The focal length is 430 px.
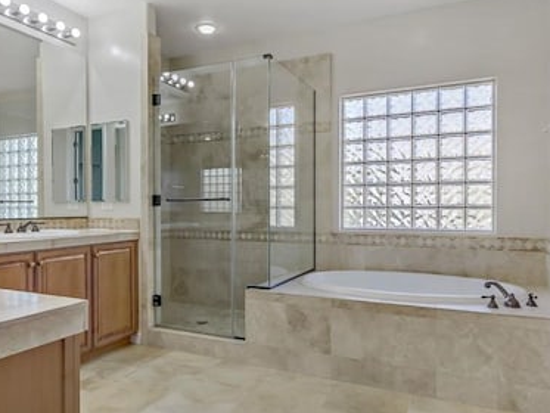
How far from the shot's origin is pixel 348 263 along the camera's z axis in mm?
3575

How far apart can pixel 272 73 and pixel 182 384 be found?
89.0 inches

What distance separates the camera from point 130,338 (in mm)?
3084

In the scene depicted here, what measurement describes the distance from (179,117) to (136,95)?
39 cm

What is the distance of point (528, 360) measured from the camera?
2.19 meters

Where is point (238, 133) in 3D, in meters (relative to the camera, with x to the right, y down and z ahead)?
(-0.30, -0.57, 3.36)

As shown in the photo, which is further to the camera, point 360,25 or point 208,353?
point 360,25

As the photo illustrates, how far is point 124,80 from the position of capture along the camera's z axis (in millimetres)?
3190

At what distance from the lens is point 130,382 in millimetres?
2387

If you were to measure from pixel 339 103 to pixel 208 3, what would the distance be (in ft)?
4.26

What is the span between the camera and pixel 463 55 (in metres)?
3.31

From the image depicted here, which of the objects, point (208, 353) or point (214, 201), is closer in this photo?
point (208, 353)

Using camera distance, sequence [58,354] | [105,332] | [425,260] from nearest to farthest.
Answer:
[58,354] < [105,332] < [425,260]

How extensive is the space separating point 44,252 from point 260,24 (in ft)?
7.97

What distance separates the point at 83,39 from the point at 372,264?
289 centimetres

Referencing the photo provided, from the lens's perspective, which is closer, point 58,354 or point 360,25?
point 58,354

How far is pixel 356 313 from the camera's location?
250 cm

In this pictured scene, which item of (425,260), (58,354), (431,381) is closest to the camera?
(58,354)

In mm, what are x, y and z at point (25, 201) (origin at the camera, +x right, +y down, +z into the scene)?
(-1749, -36, 2909)

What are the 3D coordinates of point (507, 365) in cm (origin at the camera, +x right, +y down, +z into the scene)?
(114, 78, 222)

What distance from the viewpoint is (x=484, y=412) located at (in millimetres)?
2189

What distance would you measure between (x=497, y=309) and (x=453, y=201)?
1194mm

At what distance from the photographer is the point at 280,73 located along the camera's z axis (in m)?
3.42
